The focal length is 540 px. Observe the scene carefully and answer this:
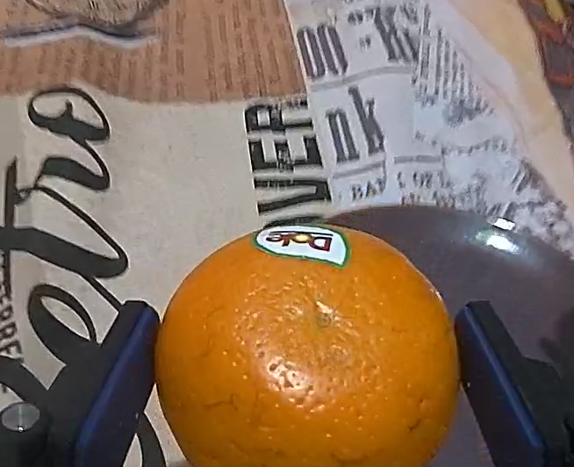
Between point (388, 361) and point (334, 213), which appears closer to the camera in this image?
point (388, 361)

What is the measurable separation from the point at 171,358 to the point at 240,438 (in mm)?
21

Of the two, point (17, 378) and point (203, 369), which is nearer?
point (203, 369)

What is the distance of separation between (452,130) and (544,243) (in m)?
0.100

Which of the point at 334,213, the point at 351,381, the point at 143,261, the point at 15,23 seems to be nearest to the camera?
the point at 351,381

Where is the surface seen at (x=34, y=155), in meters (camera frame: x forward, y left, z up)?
(0.280, 0.143, 0.041)

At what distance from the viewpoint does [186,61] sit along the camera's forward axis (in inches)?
14.01

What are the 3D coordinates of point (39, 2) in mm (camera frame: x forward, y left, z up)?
(345, 187, 166)

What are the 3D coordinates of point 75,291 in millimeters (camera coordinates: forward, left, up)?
(241, 99, -29)

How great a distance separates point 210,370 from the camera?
94mm

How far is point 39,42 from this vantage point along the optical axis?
1.077ft

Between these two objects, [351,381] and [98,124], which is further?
[98,124]

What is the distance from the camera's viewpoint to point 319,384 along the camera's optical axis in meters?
0.089

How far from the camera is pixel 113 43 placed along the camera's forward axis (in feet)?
1.140

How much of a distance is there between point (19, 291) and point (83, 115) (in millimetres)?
121

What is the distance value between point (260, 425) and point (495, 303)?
0.619ft

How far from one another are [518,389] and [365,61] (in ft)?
1.014

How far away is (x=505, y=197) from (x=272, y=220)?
0.438ft

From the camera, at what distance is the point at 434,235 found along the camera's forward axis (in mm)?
264

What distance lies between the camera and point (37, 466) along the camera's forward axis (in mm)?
68

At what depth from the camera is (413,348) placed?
9.6 cm

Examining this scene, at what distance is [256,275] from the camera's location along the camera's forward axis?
0.336ft

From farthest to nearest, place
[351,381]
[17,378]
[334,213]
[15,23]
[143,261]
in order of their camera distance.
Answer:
[15,23]
[334,213]
[143,261]
[17,378]
[351,381]
